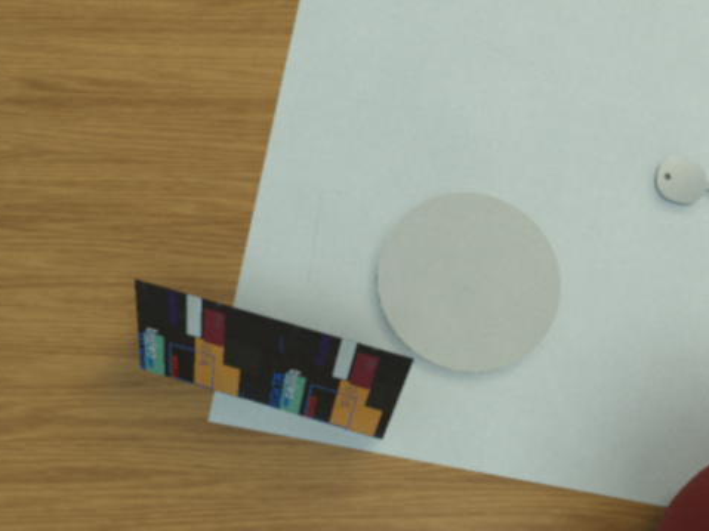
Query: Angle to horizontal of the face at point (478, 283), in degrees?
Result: 0
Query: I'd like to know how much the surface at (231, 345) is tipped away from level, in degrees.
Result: 56
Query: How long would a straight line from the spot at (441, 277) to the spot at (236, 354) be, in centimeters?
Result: 11.9
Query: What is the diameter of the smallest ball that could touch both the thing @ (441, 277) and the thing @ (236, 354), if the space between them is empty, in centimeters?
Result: 1.1
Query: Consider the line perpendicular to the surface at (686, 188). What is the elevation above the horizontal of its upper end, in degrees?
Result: 90
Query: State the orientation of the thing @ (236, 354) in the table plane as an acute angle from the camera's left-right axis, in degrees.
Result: 16
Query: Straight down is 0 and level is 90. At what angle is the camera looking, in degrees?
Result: 13
